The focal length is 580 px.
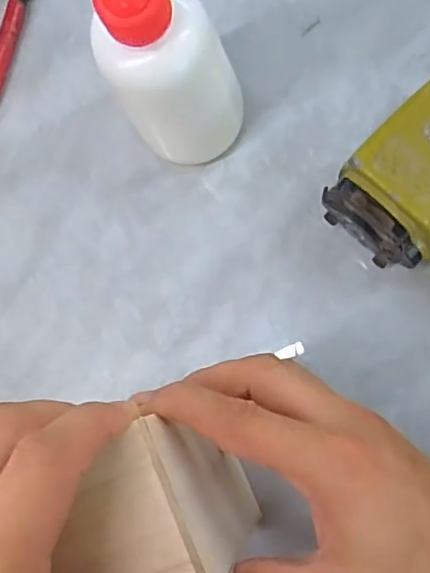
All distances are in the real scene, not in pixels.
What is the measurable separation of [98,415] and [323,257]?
0.601 ft

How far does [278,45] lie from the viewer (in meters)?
0.356

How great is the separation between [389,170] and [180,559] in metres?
0.193

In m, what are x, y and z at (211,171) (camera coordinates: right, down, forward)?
(0.000, -0.067, 0.355)

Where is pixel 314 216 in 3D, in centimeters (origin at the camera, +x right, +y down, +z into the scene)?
(6.0, -4.1, 34.1)

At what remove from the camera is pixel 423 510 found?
0.202m

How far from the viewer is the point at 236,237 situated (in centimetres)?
34.6

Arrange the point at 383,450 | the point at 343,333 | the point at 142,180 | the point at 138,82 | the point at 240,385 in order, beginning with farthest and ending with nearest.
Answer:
the point at 142,180
the point at 343,333
the point at 138,82
the point at 240,385
the point at 383,450

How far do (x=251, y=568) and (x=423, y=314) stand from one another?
171mm

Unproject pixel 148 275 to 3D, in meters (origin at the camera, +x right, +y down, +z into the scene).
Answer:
(-0.038, -0.006, 0.355)

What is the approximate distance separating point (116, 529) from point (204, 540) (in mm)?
37

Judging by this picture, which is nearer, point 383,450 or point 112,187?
point 383,450

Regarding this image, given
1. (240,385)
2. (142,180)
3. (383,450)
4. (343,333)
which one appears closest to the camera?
(383,450)

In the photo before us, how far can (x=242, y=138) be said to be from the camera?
0.354 m

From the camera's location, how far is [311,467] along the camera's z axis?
0.676 ft

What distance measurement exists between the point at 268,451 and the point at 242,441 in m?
0.011

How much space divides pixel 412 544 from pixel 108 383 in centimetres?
20.9

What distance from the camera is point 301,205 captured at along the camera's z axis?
1.125ft

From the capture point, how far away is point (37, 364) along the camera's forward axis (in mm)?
363

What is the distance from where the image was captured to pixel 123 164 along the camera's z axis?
14.40 inches

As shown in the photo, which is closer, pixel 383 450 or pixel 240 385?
pixel 383 450

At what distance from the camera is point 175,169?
360 mm

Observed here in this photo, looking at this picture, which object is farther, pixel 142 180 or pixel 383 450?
pixel 142 180
